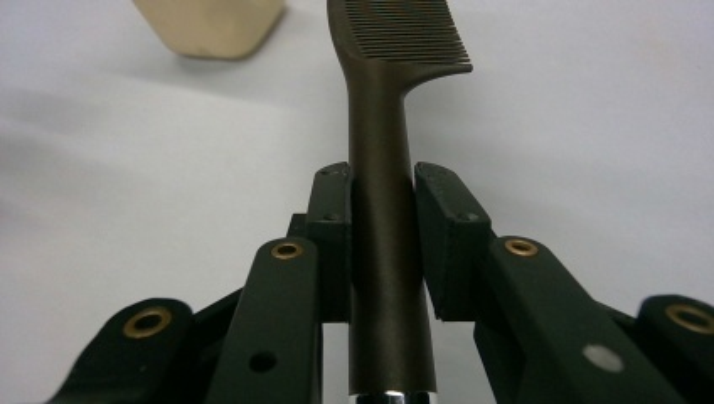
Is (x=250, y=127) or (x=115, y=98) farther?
(x=115, y=98)

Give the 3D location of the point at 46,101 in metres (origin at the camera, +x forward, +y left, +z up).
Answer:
(0.284, 0.242, 0.078)

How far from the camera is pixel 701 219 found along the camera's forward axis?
150 mm

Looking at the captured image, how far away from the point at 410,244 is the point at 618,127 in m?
0.16

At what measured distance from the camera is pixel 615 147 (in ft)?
0.58

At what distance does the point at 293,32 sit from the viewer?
0.27 meters

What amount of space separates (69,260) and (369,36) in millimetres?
198

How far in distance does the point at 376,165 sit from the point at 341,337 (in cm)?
8.9

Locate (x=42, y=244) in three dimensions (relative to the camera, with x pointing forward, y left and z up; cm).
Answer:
(20.8, 17.9, -2.5)

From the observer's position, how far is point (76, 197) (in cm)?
22.3

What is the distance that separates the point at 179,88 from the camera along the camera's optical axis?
0.26m

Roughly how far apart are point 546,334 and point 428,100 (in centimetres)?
18.4

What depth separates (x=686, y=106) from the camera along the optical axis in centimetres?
18.1

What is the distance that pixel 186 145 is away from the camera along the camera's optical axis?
230 millimetres

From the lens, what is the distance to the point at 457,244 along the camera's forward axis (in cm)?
7.0

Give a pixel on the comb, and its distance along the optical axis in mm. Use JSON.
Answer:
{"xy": [384, 194], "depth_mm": 90}

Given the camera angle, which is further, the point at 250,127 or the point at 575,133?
the point at 250,127

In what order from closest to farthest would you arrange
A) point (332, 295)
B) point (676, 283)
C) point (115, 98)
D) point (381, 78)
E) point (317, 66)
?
point (332, 295) < point (381, 78) < point (676, 283) < point (317, 66) < point (115, 98)
